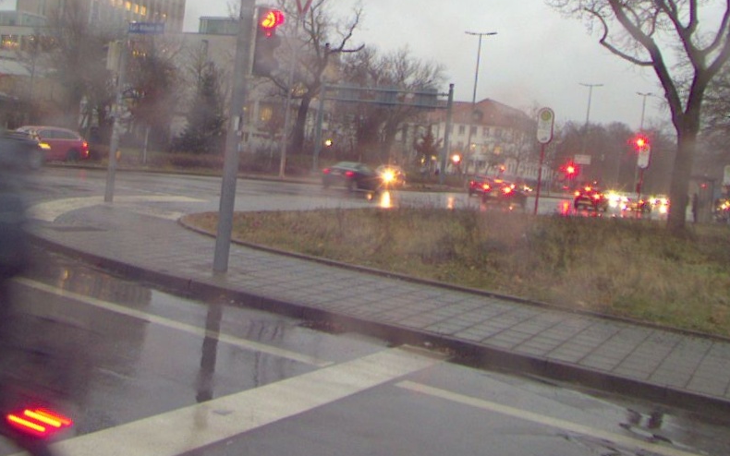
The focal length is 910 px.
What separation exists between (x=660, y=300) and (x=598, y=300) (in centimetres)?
128

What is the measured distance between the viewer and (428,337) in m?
9.01

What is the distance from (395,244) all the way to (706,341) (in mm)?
5223

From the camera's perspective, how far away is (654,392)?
8130mm

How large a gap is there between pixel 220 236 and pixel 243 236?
1.22 feet

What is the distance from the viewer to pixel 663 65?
26515 millimetres

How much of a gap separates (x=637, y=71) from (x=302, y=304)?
1773 cm

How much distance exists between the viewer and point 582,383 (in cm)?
831

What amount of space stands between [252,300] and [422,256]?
4.51 m

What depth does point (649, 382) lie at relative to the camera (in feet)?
26.9

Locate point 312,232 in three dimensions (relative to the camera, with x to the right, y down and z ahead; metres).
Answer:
(-0.90, 0.06, 15.19)

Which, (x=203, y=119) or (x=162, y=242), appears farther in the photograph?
(x=203, y=119)

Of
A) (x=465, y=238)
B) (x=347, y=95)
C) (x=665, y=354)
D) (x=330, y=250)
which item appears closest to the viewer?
(x=665, y=354)

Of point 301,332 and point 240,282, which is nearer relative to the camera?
point 301,332

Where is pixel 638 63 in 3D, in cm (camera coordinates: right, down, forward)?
(778, -463, 2718)

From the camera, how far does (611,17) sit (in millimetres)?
25760

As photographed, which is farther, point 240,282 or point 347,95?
point 347,95

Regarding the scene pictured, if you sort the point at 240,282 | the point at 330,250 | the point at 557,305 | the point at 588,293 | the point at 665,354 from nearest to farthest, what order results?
the point at 665,354 < the point at 240,282 < the point at 557,305 < the point at 588,293 < the point at 330,250

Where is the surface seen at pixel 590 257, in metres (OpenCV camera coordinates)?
(3.57, 0.42, 15.23)

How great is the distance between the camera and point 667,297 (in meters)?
12.4

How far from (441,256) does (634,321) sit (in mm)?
3476

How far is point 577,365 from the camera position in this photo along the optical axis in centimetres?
848

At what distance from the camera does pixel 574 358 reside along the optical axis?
8753 millimetres
